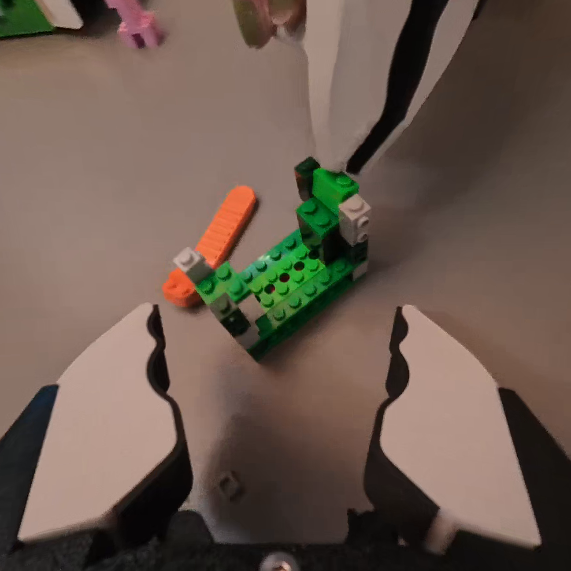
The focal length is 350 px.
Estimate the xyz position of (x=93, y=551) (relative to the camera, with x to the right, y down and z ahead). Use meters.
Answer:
(-0.031, 0.043, 0.051)

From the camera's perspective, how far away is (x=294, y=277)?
0.151m

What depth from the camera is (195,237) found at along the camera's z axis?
0.196 metres

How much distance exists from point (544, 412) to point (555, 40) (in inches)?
7.79

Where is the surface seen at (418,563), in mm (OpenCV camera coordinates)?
(19, 40, 47)

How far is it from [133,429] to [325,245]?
0.314 ft

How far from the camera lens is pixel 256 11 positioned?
11.0 cm

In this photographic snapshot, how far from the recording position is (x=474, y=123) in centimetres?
19.5

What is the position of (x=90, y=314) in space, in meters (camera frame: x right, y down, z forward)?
(-0.105, 0.017, 0.185)

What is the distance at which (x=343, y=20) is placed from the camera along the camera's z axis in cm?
9.5

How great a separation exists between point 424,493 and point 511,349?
103mm

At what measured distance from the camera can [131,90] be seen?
26.6 cm

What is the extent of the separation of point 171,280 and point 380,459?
5.24 inches

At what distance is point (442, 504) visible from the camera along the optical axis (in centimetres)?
5.9

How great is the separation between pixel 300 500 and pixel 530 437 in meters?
0.088

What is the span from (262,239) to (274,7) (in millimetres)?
98

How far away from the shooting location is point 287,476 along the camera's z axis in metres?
0.132

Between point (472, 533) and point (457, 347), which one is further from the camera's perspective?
point (457, 347)

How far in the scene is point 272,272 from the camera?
0.153 meters
